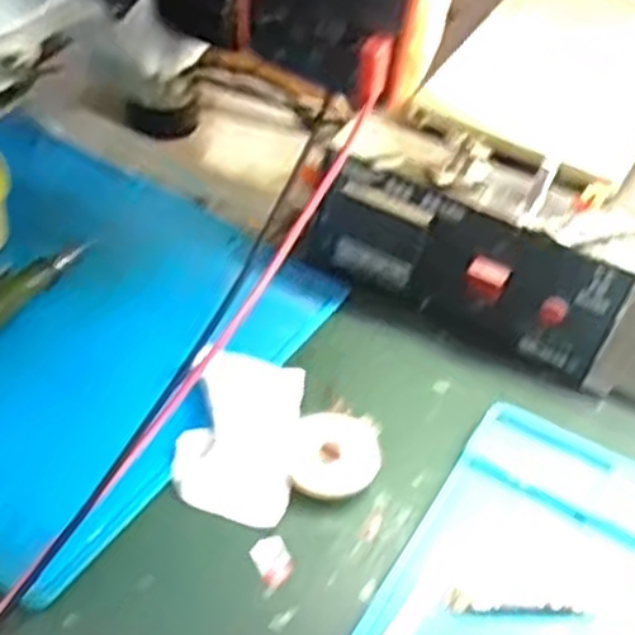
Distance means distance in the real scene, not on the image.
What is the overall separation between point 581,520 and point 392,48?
224 millimetres

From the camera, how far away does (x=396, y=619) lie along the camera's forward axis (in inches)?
15.22

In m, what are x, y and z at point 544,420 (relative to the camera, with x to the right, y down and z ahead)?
(0.114, 0.052, 0.478)

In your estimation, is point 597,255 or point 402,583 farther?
point 597,255

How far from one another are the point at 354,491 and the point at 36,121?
0.317 m

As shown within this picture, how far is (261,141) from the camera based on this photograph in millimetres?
563

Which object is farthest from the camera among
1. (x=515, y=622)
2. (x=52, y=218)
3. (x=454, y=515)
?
(x=52, y=218)

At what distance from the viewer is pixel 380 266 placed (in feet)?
1.657

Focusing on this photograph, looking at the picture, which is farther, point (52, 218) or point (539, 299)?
point (52, 218)

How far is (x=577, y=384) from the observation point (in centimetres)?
49.7

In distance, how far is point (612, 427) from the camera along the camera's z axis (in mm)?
485

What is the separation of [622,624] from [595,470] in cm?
8.2

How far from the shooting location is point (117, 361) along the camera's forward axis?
0.469 meters

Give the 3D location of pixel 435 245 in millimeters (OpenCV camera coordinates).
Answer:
(59, -35, 483)

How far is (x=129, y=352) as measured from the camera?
1.550 ft

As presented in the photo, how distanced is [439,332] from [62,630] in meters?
0.256

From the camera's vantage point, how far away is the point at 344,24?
40.0 centimetres

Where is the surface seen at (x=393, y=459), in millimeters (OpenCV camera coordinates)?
(36, 67, 448)

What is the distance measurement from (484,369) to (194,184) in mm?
206

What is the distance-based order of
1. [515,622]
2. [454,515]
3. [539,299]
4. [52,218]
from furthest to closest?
[52,218]
[539,299]
[454,515]
[515,622]

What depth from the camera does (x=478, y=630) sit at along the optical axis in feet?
1.264

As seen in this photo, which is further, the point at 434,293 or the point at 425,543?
the point at 434,293

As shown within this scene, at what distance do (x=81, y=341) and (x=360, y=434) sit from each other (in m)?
0.146
